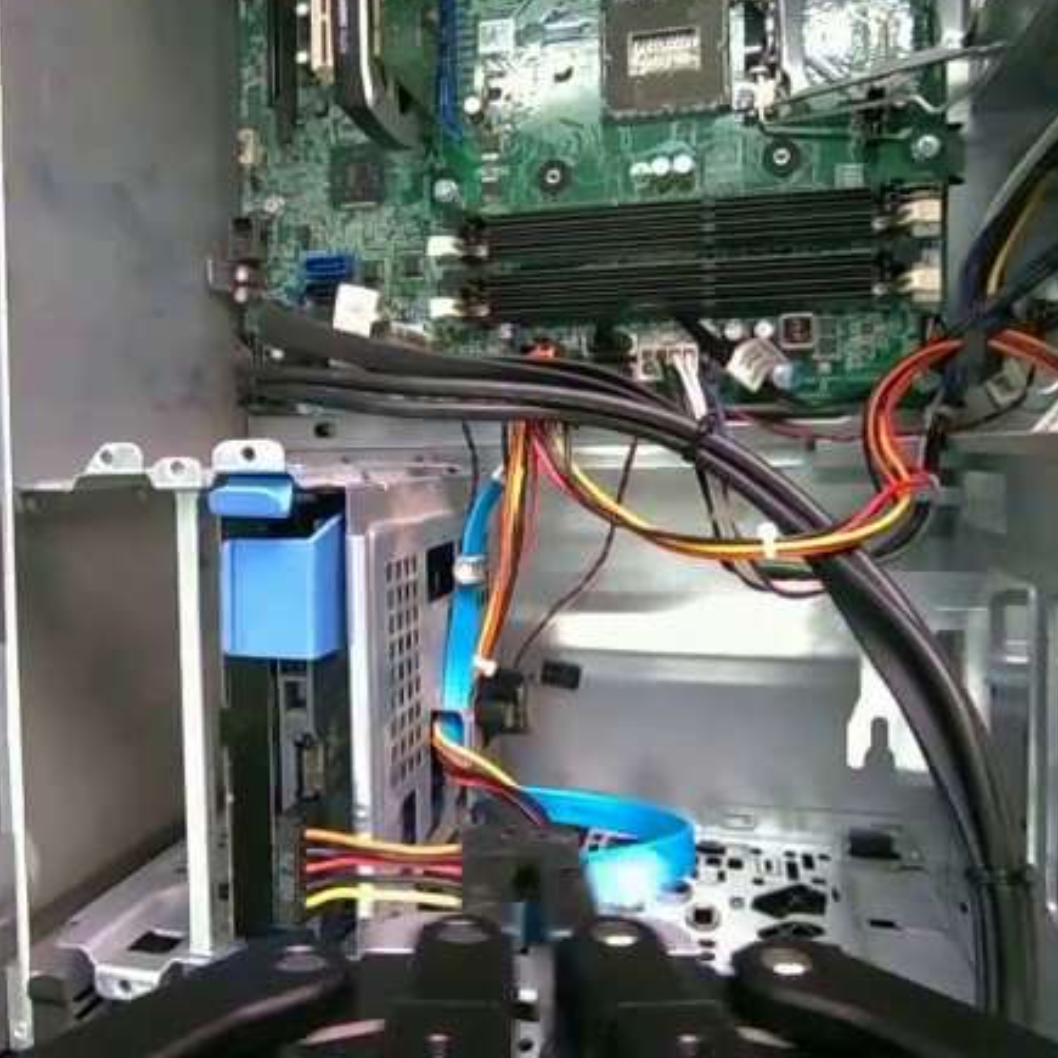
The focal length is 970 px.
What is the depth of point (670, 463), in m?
0.343
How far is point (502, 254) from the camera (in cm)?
33.1
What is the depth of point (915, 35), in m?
0.296
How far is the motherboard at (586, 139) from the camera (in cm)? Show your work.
Physical size ~ 24.5 cm
Endpoints: (239, 133), (954, 147)
Apparent size = sqrt((954 - 239)**2 + (147 - 133)**2) = 715 px
Depth = focal length * physical size / apparent size = 970 * 24.5 / 715 = 33.2 cm
